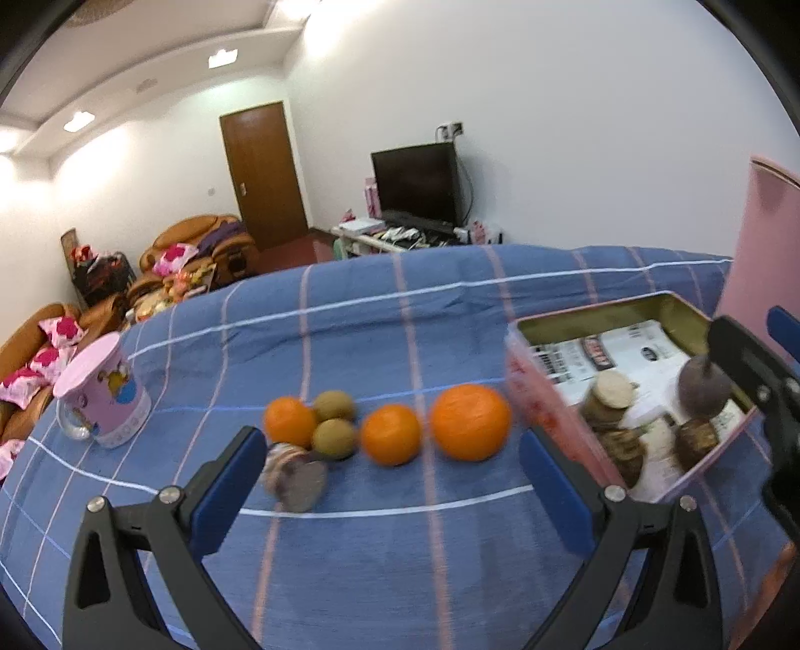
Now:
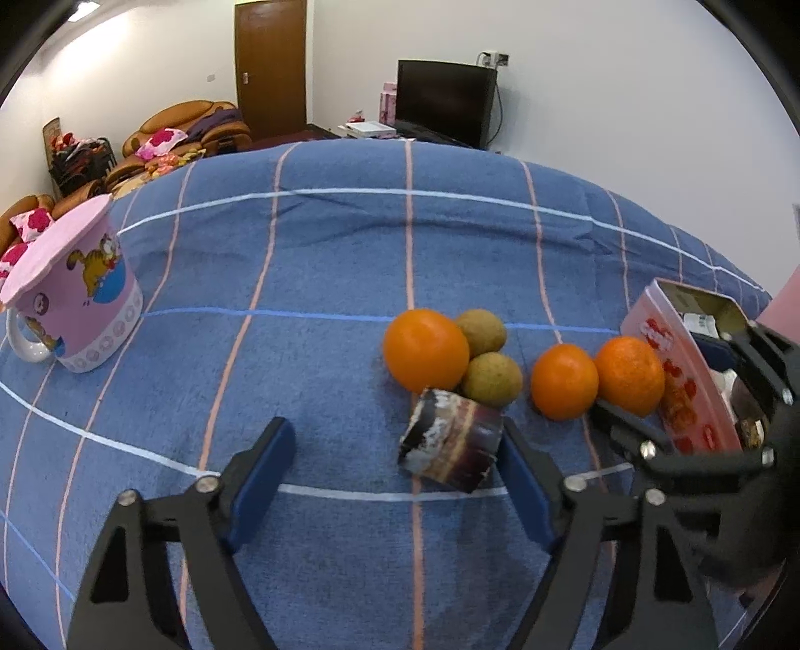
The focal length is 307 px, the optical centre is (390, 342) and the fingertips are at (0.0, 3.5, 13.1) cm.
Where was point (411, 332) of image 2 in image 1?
[274, 412]
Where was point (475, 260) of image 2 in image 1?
[353, 352]
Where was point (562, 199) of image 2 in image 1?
[432, 276]
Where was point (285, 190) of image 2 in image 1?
[229, 324]
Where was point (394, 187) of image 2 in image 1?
[292, 310]
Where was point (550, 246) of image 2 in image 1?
[422, 321]
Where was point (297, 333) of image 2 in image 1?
[233, 420]
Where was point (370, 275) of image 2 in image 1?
[281, 376]
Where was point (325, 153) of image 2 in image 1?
[251, 292]
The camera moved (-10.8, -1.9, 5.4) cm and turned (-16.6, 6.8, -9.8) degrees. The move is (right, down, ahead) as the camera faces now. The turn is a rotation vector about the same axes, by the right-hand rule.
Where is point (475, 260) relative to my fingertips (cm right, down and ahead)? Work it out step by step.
Match in image 1: (353, 352)
Lens distortion: small
Without the rotation = (353, 352) rotated by (16.6, -6.8, 9.8) degrees = (320, 251)
Parallax in x = 320 − 475 = -155 px
Pixels from centre = 320 − 390 = -70 px
Depth = (focal length × move right − pixels from centre × move ahead) ÷ parallax = (307 × (-10.8) − (-70) × 5.4) ÷ (-155) = (-3315.6 − (-378)) ÷ (-155) = -2937.6 ÷ (-155) = 19.0 cm
Right of the camera ≈ 5.5 cm
Down from the camera ≈ -5.3 cm
Offset = (right, down, depth) − fingertips = (5.5, -5.3, 19.0) − (0.0, 3.5, 13.1) = (5.5, -8.8, 5.9) cm
Would the fingertips close on that exact spot? no
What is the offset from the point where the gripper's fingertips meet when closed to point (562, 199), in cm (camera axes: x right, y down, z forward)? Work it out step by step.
Match in image 1: (432, 276)
Lens distortion: too large to triangulate
Depth by eye ≈ 18.6 cm
Right of the camera ≈ 12.9 cm
Down from the camera ≈ -10.7 cm
Offset = (right, down, depth) − fingertips = (12.9, -10.7, 18.6) − (0.0, 3.5, 13.1) = (12.9, -14.2, 5.5) cm
Would the fingertips close on that exact spot? no
